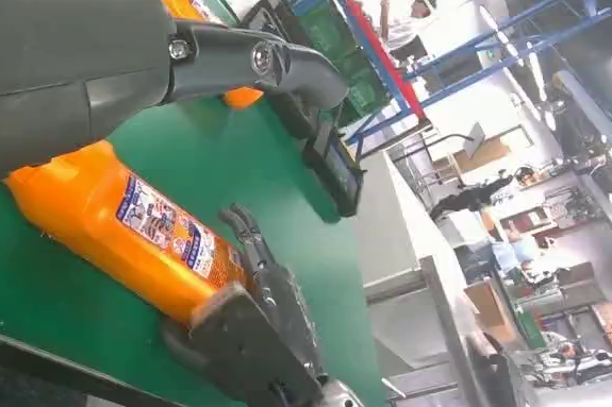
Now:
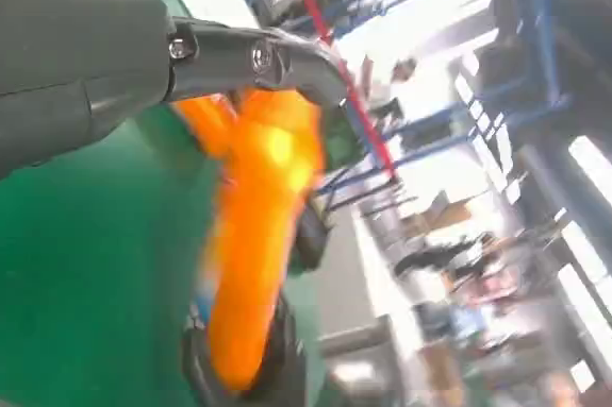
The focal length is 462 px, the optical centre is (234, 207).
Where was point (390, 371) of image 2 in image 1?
[437, 312]
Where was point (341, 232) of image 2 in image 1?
[372, 178]
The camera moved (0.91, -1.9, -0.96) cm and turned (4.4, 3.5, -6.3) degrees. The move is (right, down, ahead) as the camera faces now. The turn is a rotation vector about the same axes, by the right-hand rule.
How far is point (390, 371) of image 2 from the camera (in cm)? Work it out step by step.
Same point in image 1: (437, 312)
Lens distortion: small
Corrected for the turn = (437, 312) rotated by (-4.4, -3.5, 6.3) degrees = (394, 367)
Parallax in x = 394 - 390 = 4 px, too small to triangulate
Depth by eye: about 147.0 cm
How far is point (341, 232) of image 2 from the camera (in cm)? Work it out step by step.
Same point in image 1: (372, 178)
Lens distortion: small
Corrected for the turn = (372, 178) rotated by (-4.4, -3.5, 6.3) degrees = (342, 227)
Parallax in y = 227 - 232 = -5 px, too small to triangulate
Depth by eye: about 180.9 cm
